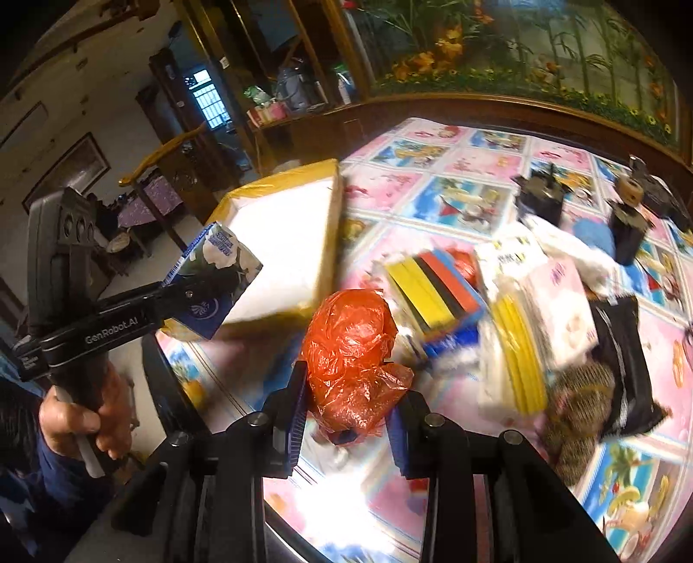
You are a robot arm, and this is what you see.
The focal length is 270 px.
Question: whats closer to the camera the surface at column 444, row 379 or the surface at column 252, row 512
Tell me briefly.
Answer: The surface at column 252, row 512 is the nearer one.

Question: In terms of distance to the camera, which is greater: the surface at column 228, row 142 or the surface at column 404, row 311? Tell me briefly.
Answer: The surface at column 228, row 142 is further.

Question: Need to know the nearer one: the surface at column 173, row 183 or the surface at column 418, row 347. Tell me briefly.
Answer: Looks like the surface at column 418, row 347.

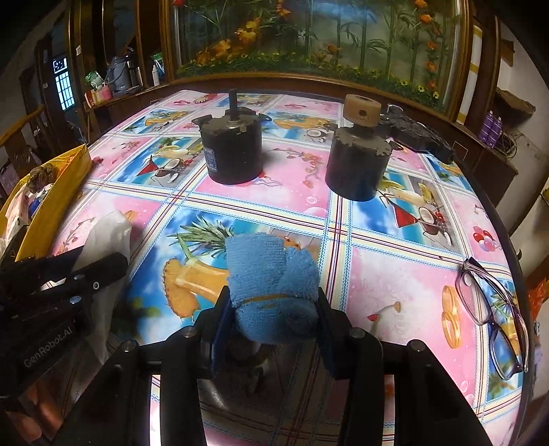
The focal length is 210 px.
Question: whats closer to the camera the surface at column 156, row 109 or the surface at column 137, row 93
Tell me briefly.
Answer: The surface at column 156, row 109 is the nearer one.

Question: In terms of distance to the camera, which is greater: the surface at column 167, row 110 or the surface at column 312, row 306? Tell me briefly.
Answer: The surface at column 167, row 110 is further.

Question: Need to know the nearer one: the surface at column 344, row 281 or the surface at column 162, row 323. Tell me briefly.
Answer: Looks like the surface at column 162, row 323.

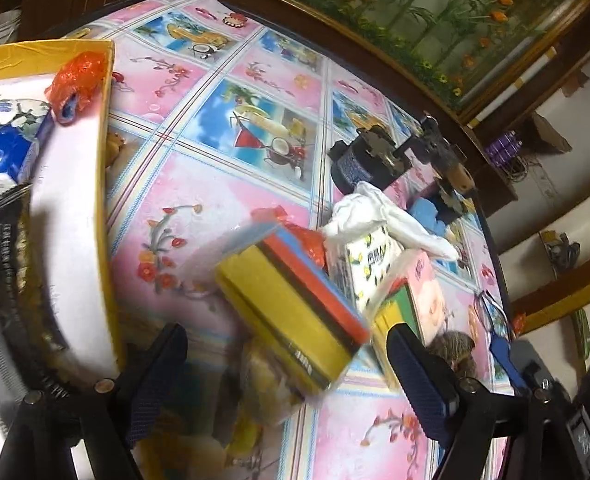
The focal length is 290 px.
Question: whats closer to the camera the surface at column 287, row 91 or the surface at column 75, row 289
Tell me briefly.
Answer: The surface at column 75, row 289 is the nearer one.

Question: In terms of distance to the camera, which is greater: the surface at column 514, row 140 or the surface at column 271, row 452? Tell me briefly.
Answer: The surface at column 514, row 140 is further.

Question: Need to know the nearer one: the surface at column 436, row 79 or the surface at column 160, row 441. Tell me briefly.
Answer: Looks like the surface at column 160, row 441.

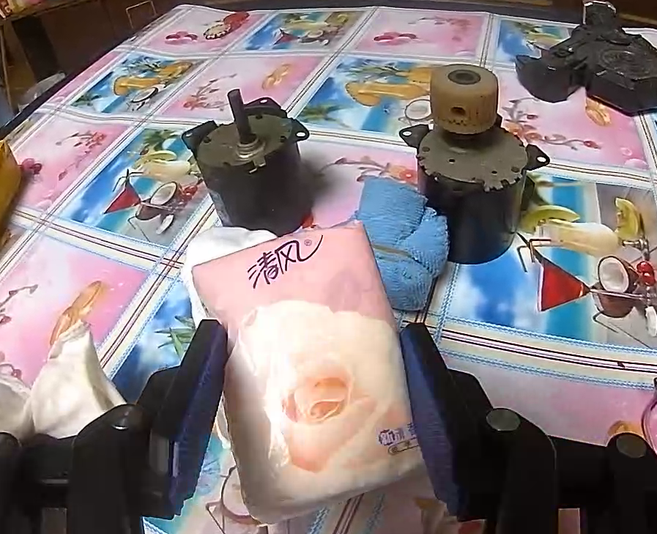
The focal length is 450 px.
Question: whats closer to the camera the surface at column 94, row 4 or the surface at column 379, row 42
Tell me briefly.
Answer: The surface at column 379, row 42 is the nearer one.

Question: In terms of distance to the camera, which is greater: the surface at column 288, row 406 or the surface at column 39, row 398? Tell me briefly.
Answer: The surface at column 39, row 398 is further.

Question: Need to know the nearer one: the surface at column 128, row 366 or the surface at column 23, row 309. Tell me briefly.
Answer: Looks like the surface at column 128, row 366.

